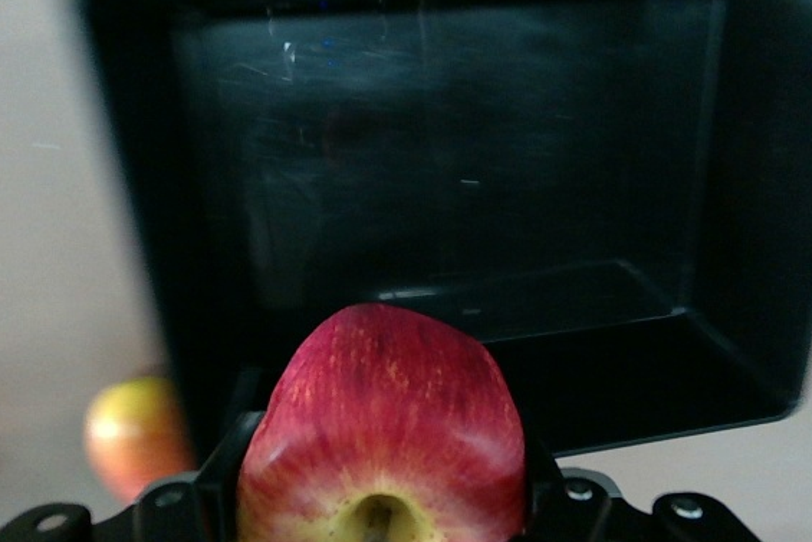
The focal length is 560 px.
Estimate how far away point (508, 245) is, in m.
0.35
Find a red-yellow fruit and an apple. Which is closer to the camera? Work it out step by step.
Red-yellow fruit: at (132, 433), depth ≈ 30.6 cm
Apple: at (380, 426), depth ≈ 11.4 cm
Depths: 11.4 < 30.6
Answer: apple
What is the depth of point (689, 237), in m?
0.37
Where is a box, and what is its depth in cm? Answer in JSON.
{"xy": [449, 160], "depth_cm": 32.7}
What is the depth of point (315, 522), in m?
0.11
